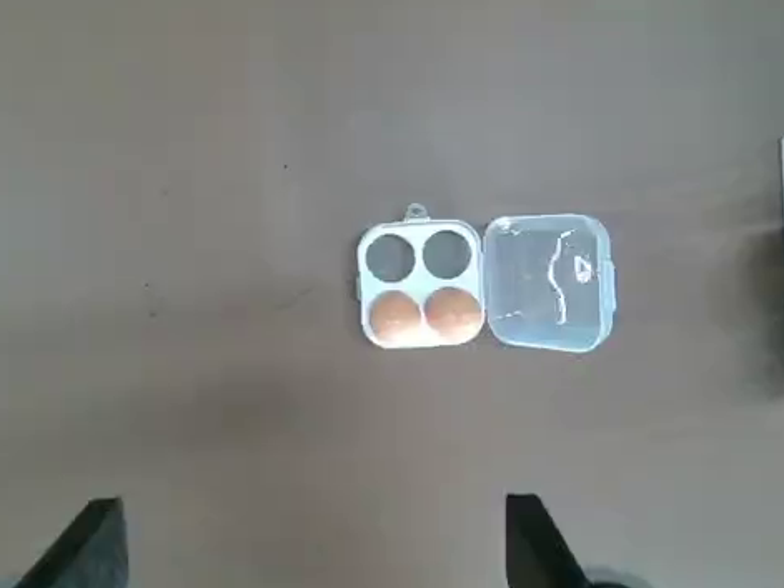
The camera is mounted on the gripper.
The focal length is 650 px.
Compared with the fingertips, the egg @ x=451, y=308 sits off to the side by 8.5 centimetres right.
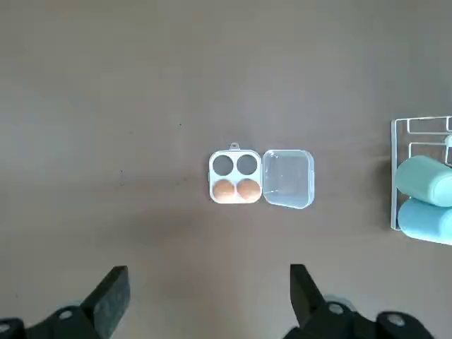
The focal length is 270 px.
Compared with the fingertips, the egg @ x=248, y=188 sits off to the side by 4.9 centimetres right.
